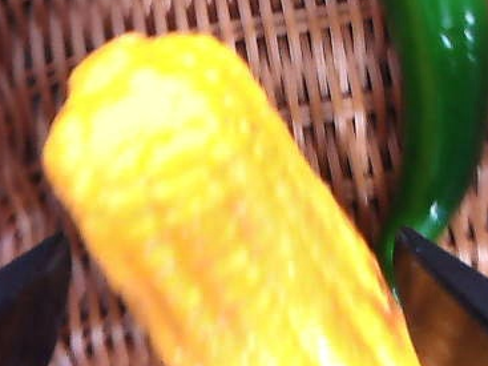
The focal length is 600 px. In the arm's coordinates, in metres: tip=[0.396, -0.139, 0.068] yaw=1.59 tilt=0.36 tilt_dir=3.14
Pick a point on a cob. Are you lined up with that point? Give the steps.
Cob: pixel (225, 288)
Where the gripper would land: (239, 247)
Gap right in the picture ≈ -0.003 m
Gap up in the picture ≈ -0.004 m
Picture right, in the arm's axes = (cos(yaw), sin(yaw)) = (cos(1.59), sin(1.59)) = (-0.019, 1.000)
Picture up, in the arm's axes = (-sin(yaw), cos(yaw)) = (-1.000, -0.019)
Move = gap right · picture right + gap up · picture up = -0.003 · (-0.019, 1.000) + (-0.004) · (-1.000, -0.019) = (0.004, -0.003) m
New position = tip + move = (0.396, -0.139) + (0.004, -0.003) = (0.400, -0.142) m
Distance to move = √(0.004² + (-0.003)²) = 0.005 m
Lined up (within 0.02 m)? 0.005 < 0.02, so yes
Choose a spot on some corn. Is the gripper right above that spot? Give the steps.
Corn: pixel (232, 241)
Where the gripper would land: (239, 247)
Gap right in the picture ≈ -0.002 m
Gap up in the picture ≈ 0.005 m
Picture right, in the arm's axes = (cos(yaw), sin(yaw)) = (cos(1.59), sin(1.59)) = (-0.019, 1.000)
Picture up, in the arm's axes = (-sin(yaw), cos(yaw)) = (-1.000, -0.019)
Move = gap right · picture right + gap up · picture up = -0.002 · (-0.019, 1.000) + 0.005 · (-1.000, -0.019) = (-0.005, -0.002) m
New position = tip + move = (0.396, -0.139) + (-0.005, -0.002) = (0.391, -0.141) m
Distance to move = √((-0.005)² + (-0.002)²) = 0.005 m
Lined up (within 0.02 m)? 0.005 < 0.02, so yes
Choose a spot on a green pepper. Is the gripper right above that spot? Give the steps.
Green pepper: pixel (411, 8)
Where the gripper would land: (239, 247)
Gap right in the picture ≈ 0.038 m
Gap up in the picture ≈ 0.050 m
Picture right, in the arm's axes = (cos(yaw), sin(yaw)) = (cos(1.59), sin(1.59)) = (-0.019, 1.000)
Picture up, in the arm's axes = (-sin(yaw), cos(yaw)) = (-1.000, -0.019)
Move = gap right · picture right + gap up · picture up = 0.038 · (-0.019, 1.000) + 0.050 · (-1.000, -0.019) = (-0.051, 0.037) m
New position = tip + move = (0.396, -0.139) + (-0.051, 0.037) = (0.345, -0.102) m
Distance to move = √((-0.051)² + 0.037²) = 0.063 m
Lined up (within 0.02 m)? 0.063 ≥ 0.02, so no
